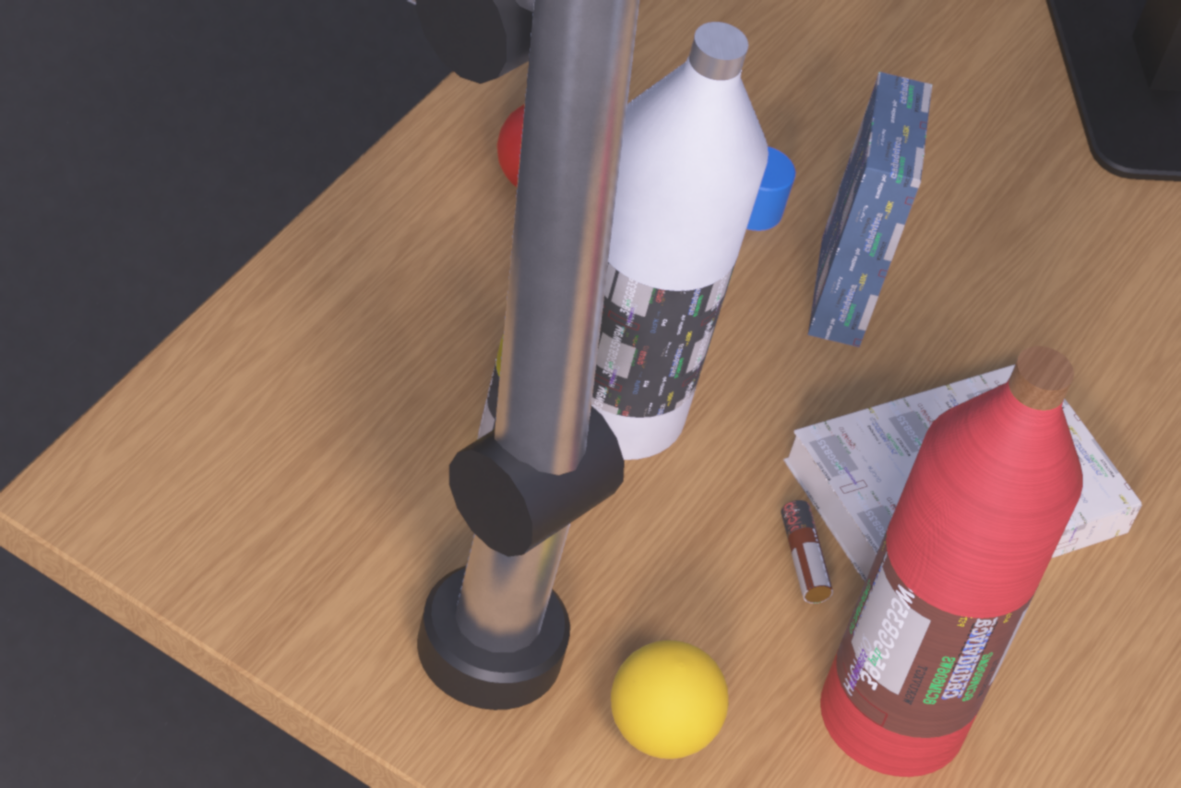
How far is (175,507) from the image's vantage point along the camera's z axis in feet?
6.057

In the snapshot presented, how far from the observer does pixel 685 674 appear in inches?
68.93

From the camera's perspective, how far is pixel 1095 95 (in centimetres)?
221.6

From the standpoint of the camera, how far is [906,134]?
193.9 cm

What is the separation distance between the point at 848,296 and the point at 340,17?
1147 mm

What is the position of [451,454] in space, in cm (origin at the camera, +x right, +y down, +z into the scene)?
(-8.4, 3.7, 191.0)

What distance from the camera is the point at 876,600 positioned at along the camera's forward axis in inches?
68.36

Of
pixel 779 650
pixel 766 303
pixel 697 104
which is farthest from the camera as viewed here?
pixel 766 303

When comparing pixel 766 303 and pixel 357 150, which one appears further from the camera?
pixel 357 150

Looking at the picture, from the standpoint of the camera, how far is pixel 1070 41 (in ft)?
7.377

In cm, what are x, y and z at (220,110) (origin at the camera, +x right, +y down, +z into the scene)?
(-34.2, -26.3, 291.6)

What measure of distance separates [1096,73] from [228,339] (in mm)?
679

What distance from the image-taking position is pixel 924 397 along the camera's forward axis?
197.2 centimetres

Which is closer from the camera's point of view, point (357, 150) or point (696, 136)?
point (696, 136)

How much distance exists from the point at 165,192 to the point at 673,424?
102.7cm

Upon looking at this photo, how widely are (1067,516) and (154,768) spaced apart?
100.4 cm

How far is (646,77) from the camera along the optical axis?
2159 millimetres
